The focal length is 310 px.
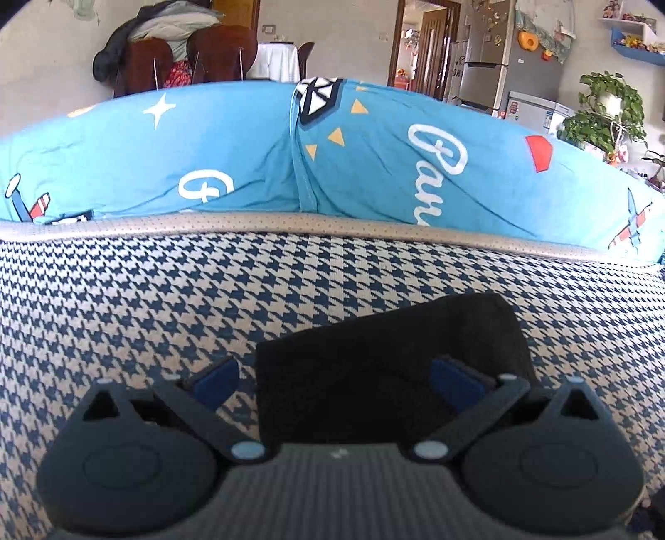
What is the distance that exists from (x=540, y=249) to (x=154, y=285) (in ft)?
1.600

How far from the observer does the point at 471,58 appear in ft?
6.113

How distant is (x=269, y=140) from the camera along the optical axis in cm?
32.7

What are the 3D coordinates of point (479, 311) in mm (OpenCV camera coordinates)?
(102, 18, 209)

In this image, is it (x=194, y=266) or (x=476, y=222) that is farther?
(x=476, y=222)

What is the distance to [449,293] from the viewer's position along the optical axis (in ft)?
0.954

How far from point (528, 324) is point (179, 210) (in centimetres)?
42.4

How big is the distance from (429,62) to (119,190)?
4.711m

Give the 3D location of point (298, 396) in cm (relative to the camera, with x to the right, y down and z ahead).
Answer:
(-2.5, 6.6, 17.7)

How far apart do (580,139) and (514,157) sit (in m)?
1.417

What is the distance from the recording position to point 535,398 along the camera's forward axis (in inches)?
2.95

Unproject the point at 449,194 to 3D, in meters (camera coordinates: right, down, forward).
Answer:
(0.144, -0.120, 0.374)

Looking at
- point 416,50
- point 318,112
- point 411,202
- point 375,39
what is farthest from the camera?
point 416,50

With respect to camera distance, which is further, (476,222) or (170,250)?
(476,222)

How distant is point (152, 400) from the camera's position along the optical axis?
76 millimetres

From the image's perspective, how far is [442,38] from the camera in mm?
3046

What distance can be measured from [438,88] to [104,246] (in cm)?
431.5

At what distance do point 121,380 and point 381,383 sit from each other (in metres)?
0.191

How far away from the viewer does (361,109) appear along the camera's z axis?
0.327 metres

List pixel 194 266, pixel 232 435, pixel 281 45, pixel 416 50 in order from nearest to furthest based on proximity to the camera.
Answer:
pixel 232 435 < pixel 194 266 < pixel 281 45 < pixel 416 50

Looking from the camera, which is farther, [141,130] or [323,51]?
[323,51]

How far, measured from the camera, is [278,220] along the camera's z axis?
0.345m

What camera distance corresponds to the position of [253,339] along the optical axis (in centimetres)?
23.0
